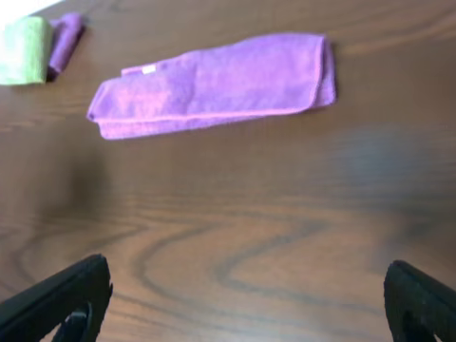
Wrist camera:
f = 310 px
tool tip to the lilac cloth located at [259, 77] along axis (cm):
28
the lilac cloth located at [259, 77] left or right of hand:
right
